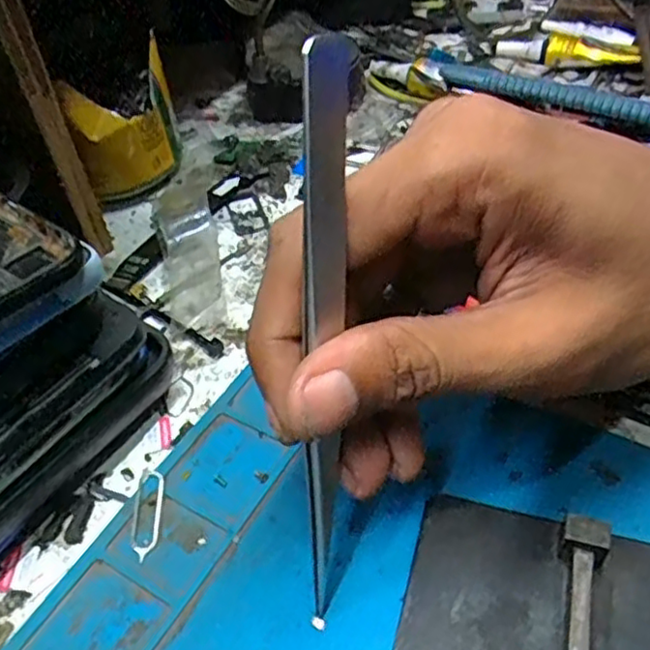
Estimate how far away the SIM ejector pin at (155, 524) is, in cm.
18.7
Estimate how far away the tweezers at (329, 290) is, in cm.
14.0
